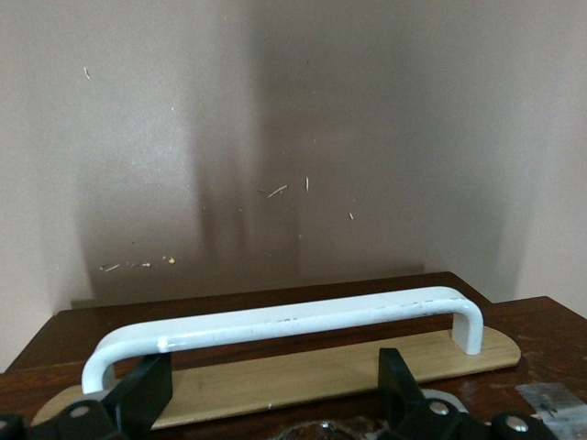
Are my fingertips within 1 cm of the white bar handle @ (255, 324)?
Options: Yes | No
No
